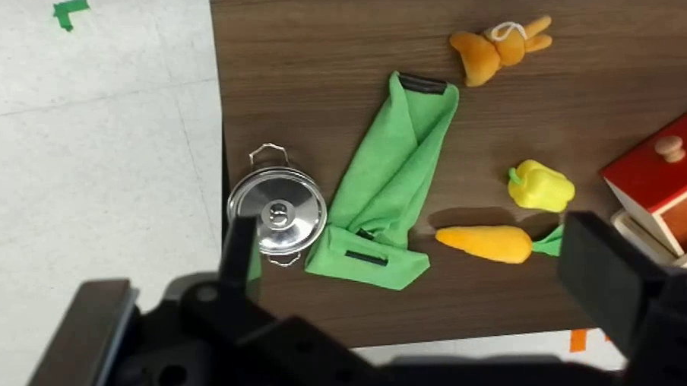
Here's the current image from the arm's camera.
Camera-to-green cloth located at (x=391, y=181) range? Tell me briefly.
Roughly 23.6 inches.
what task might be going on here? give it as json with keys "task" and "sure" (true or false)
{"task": "possibly folding or moving the green cloth, or tidying the items on the table", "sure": false}
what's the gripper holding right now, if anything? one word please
nothing
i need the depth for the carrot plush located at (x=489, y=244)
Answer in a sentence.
The camera is 25.2 inches from the carrot plush located at (x=489, y=244).
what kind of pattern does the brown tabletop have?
dark wood grain
